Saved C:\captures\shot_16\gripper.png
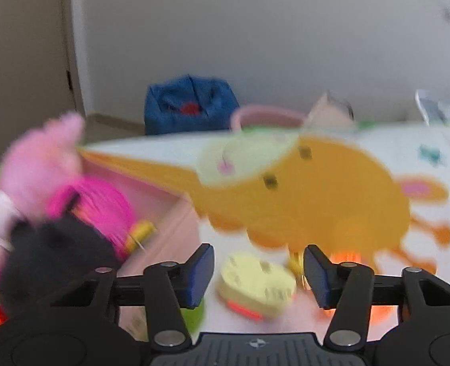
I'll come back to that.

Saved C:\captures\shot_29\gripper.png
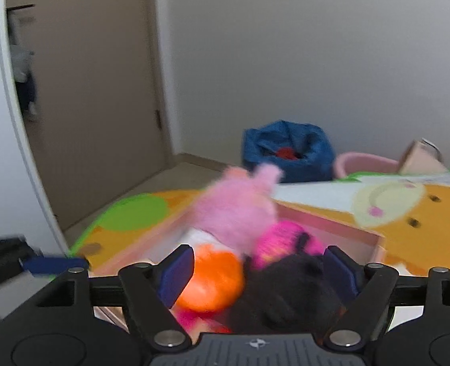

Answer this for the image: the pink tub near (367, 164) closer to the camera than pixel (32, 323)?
No

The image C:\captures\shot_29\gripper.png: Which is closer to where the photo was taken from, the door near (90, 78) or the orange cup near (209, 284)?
orange cup

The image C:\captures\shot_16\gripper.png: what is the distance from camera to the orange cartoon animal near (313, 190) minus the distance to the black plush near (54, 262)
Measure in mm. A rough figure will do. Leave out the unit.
161

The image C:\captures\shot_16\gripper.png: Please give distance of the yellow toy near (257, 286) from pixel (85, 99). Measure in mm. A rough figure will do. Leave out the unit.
1606

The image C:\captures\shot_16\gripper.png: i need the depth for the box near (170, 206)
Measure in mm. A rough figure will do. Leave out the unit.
228

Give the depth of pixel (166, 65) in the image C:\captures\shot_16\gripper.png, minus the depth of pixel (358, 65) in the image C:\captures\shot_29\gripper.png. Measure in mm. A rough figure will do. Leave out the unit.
250

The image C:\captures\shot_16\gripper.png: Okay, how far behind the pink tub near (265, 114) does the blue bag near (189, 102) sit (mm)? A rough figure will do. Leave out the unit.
265

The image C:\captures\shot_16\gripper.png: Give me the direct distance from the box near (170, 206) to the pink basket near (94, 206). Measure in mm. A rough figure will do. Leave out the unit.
59

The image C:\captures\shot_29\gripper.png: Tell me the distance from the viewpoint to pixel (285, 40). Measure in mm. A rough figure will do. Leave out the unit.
1090

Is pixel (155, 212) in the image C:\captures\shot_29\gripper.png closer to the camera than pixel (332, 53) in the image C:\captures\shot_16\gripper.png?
Yes

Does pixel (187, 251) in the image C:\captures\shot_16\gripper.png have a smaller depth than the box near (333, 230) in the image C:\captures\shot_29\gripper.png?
Yes

